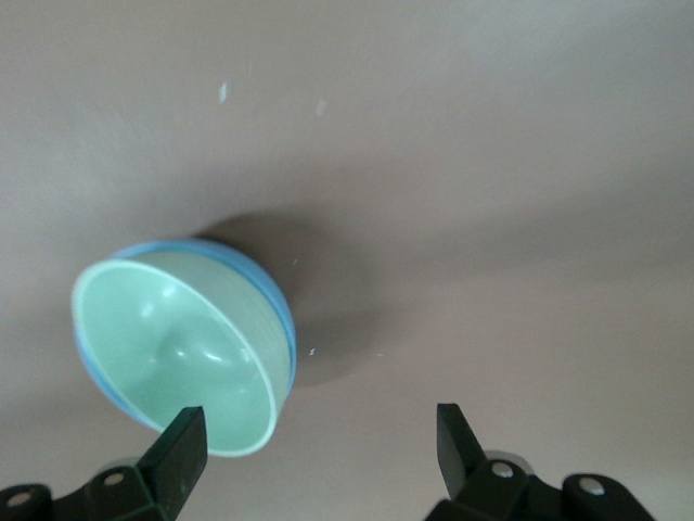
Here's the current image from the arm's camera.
Which of these two is further from the camera: the spot at pixel (420,297), the spot at pixel (297,483)?
[a] the spot at pixel (297,483)
[b] the spot at pixel (420,297)

[a] the spot at pixel (297,483)

So how far away from us is the spot at pixel (110,333) in this picture?
[a] 12 cm
[b] 25 cm

[b] 25 cm

What depth does the camera see the spot at pixel (88,344) at?
[a] 23 cm
[b] 15 cm

[a] 23 cm

